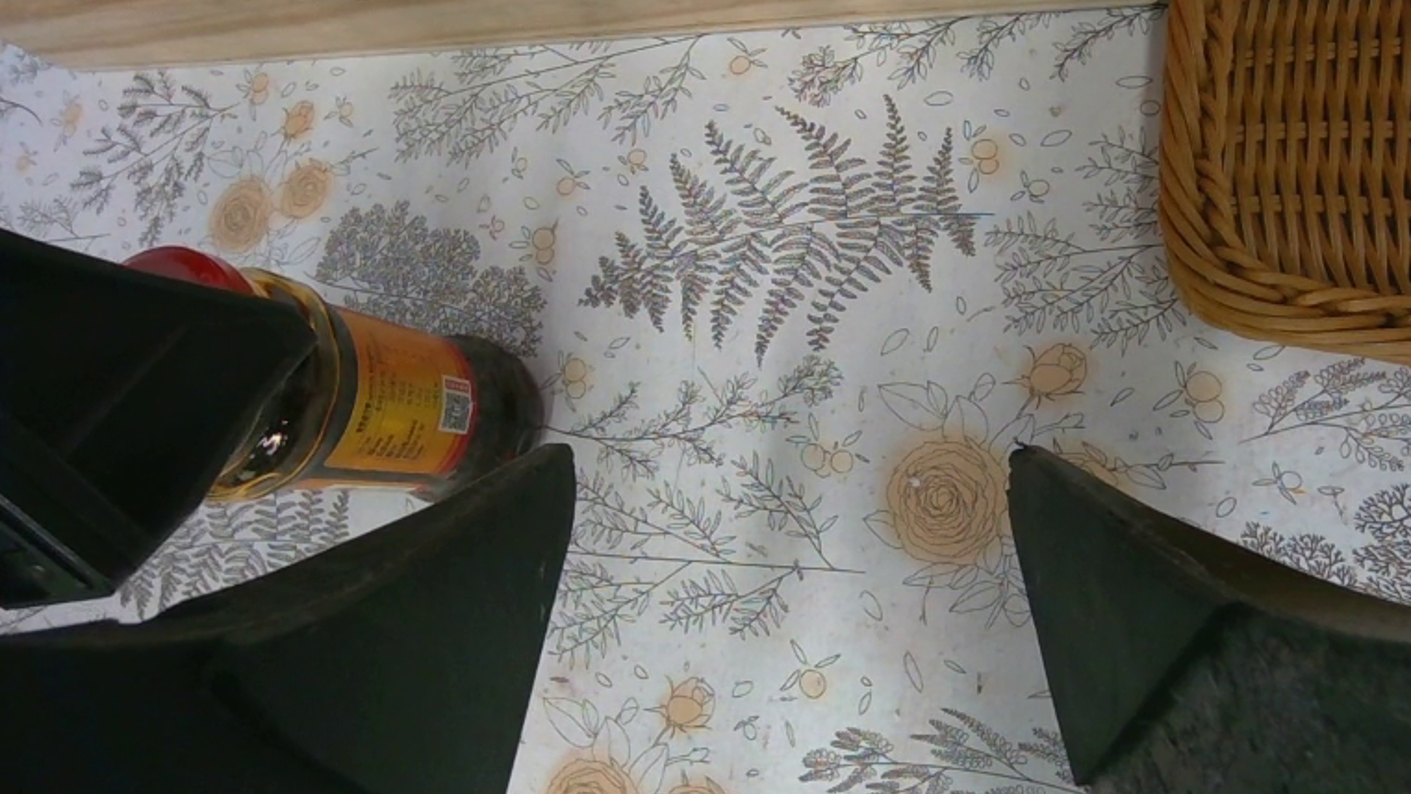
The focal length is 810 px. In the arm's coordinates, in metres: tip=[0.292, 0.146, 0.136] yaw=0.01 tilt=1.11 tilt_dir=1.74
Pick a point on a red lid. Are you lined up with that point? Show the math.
Red lid: pixel (177, 256)
Where the gripper would land if it went straight down: (911, 493)
Offset right in the picture ~ -0.163 m
Offset up in the picture ~ 0.056 m
Picture right, in the arm's axes = (cos(yaw), sin(yaw)) = (cos(0.01), sin(0.01)) = (1.000, 0.010)
Picture up, in the arm's axes = (-sin(yaw), cos(yaw)) = (-0.010, 1.000)
Move = offset right * picture right + offset up * picture up = -0.163 * (1.000, 0.010) + 0.056 * (-0.010, 1.000) = (-0.164, 0.054) m
New position = tip + move = (0.292, 0.146) + (-0.164, 0.054) = (0.128, 0.200) m
Length of the move = sqrt((-0.164)**2 + 0.054**2) = 0.173 m
Lined up (within 0.02 m)? 0.173 >= 0.02, so no
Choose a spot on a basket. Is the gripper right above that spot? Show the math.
Basket: pixel (1367, 164)
Where the gripper would land if it went straight down: (911, 493)
Offset right in the picture ~ 0.144 m
Offset up in the picture ~ 0.096 m
Picture right, in the arm's axes = (cos(yaw), sin(yaw)) = (cos(0.01), sin(0.01)) = (1.000, 0.010)
Picture up, in the arm's axes = (-sin(yaw), cos(yaw)) = (-0.010, 1.000)
Move = offset right * picture right + offset up * picture up = 0.144 * (1.000, 0.010) + 0.096 * (-0.010, 1.000) = (0.143, 0.097) m
New position = tip + move = (0.292, 0.146) + (0.143, 0.097) = (0.435, 0.243) m
Length of the move = sqrt(0.143**2 + 0.097**2) = 0.173 m
Lined up (within 0.02 m)? 0.173 >= 0.02, so no
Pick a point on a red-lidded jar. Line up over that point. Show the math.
Red-lidded jar: pixel (401, 412)
Where the gripper would land if it went straight down: (911, 493)
Offset right in the picture ~ -0.143 m
Offset up in the picture ~ 0.022 m
Picture right, in the arm's axes = (cos(yaw), sin(yaw)) = (cos(0.01), sin(0.01)) = (1.000, 0.010)
Picture up, in the arm's axes = (-sin(yaw), cos(yaw)) = (-0.010, 1.000)
Move = offset right * picture right + offset up * picture up = -0.143 * (1.000, 0.010) + 0.022 * (-0.010, 1.000) = (-0.143, 0.021) m
New position = tip + move = (0.292, 0.146) + (-0.143, 0.021) = (0.149, 0.167) m
Length of the move = sqrt((-0.143)**2 + 0.021**2) = 0.145 m
Lined up before the move (within 0.02 m)? 0.145 >= 0.02, so no
